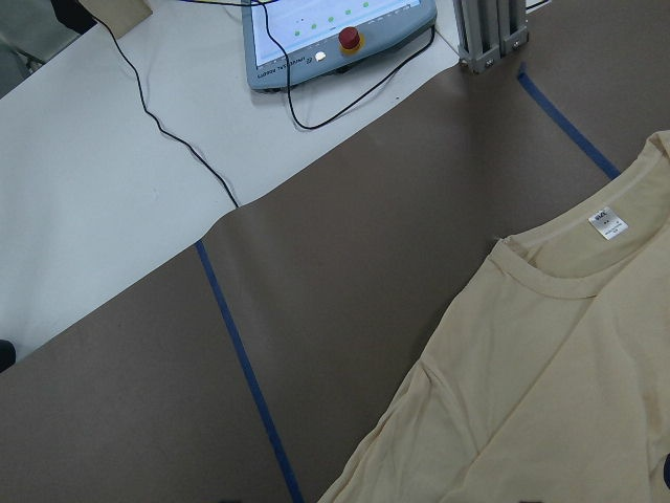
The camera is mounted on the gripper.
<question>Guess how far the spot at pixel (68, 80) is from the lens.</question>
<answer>I'd say 936 mm.</answer>
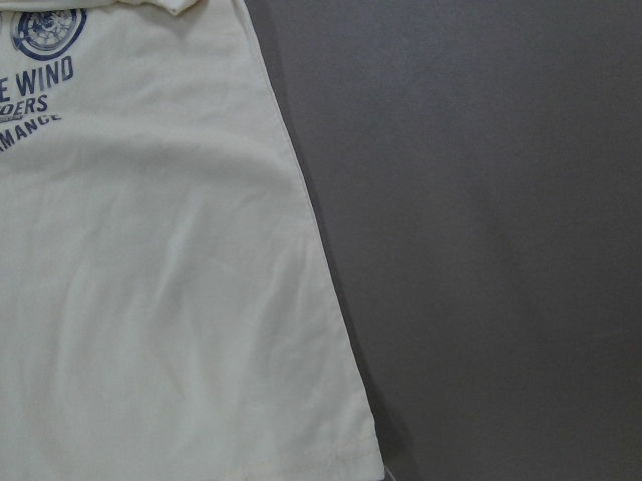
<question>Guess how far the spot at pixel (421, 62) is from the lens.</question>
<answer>I'd say 259 mm.</answer>
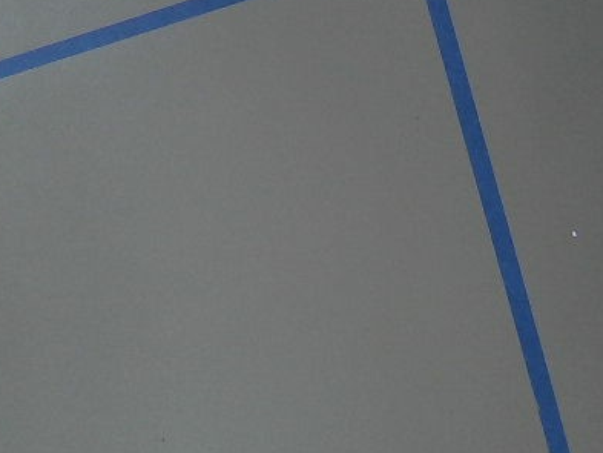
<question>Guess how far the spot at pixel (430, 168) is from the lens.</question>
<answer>I'd say 376 mm.</answer>
